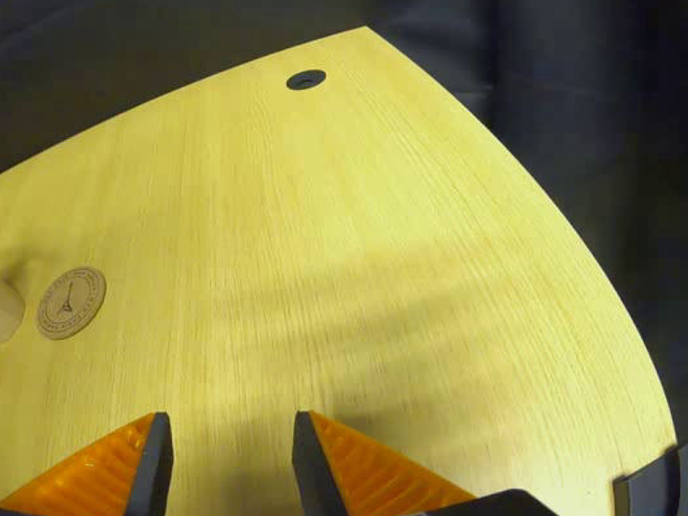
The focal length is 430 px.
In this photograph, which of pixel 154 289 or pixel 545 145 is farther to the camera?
pixel 545 145

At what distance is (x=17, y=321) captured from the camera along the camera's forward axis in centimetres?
32.1

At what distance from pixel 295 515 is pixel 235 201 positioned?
0.29 metres

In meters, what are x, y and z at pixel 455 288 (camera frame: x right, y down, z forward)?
(0.072, 0.022, 0.262)

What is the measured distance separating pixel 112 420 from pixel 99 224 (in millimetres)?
253

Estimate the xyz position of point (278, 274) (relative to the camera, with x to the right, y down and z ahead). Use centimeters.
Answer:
(-4.7, 1.4, 30.2)

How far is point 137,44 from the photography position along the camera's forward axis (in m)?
0.47

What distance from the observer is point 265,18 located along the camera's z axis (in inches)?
19.88

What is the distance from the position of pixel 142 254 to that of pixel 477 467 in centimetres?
32.9

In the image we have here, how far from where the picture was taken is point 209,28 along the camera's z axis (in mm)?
491

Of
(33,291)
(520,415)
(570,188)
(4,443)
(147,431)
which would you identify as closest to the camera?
(147,431)

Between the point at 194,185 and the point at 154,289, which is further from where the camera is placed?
the point at 194,185

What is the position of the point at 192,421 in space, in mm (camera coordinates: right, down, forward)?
(-90, 121, 238)

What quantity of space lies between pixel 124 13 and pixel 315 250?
467 millimetres

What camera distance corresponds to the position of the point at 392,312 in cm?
26.2

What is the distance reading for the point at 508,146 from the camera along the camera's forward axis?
592 millimetres

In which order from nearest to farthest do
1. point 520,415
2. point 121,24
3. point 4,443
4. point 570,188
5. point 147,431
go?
point 147,431 → point 520,415 → point 4,443 → point 121,24 → point 570,188

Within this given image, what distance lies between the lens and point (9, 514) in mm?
54

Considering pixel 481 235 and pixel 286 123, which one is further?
pixel 286 123

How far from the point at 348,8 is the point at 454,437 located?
607 mm

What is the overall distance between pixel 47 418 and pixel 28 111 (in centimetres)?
55.8

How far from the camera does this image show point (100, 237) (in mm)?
379

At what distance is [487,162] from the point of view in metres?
0.32
